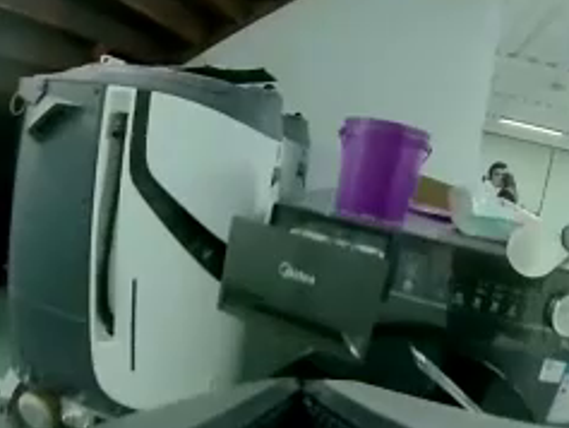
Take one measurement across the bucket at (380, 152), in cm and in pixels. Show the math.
Real size ≈ 13.7 cm
Edge pixels: (342, 163), (418, 177)
Size in the image = √((418 - 342)² + (177 - 163)²) = 77 px
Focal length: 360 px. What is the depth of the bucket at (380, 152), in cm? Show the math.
Distance = focal length · real size / size in the image = 360 · 13.7 / 77 = 64.1 cm
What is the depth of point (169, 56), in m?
2.050
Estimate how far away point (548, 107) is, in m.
4.099
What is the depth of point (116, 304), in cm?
77.8
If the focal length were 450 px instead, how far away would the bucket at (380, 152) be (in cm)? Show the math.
Distance = focal length · real size / size in the image = 450 · 13.7 / 77 = 80.1 cm
